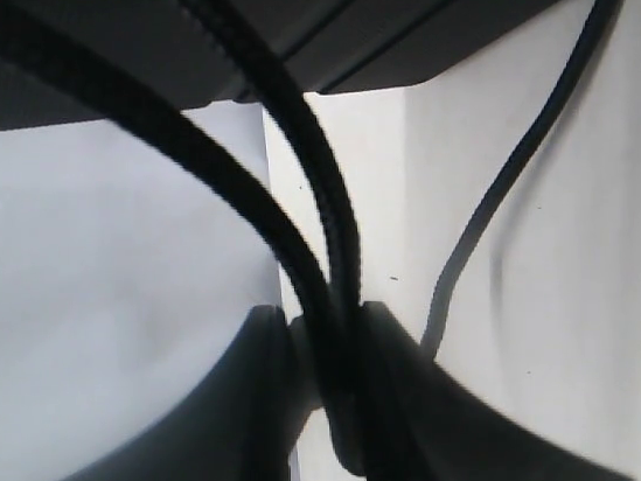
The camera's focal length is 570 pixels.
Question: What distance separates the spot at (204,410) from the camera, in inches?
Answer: 3.0 inches

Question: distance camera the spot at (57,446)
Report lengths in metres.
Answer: 0.354 metres

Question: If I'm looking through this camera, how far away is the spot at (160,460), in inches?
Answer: 2.5 inches

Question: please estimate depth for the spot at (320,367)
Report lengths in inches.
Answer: 4.5 inches

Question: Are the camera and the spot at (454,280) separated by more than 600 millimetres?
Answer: no

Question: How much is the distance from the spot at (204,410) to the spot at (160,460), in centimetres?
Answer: 1.4 centimetres

